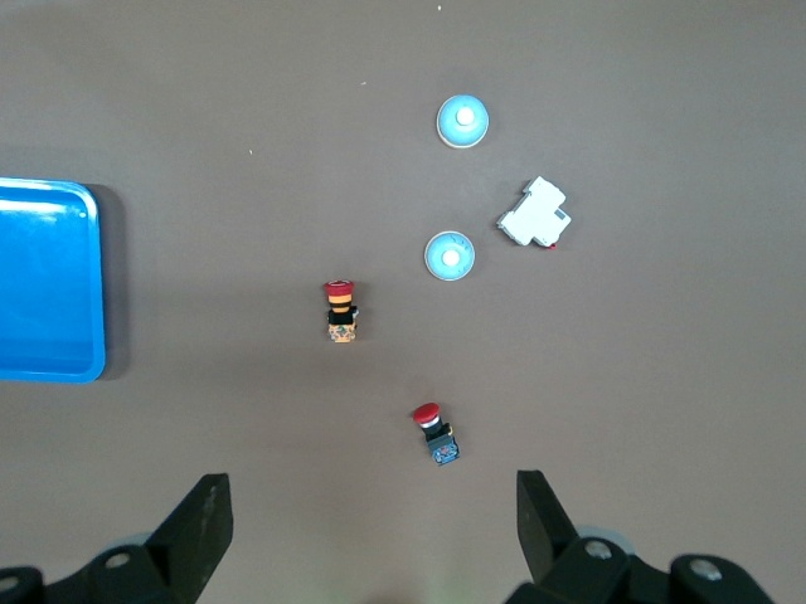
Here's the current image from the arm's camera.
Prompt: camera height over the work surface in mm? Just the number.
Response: 643

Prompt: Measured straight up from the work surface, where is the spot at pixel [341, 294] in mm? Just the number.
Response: 30

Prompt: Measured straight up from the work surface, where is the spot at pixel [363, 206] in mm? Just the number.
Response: 0

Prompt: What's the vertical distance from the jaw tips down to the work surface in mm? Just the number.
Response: 491

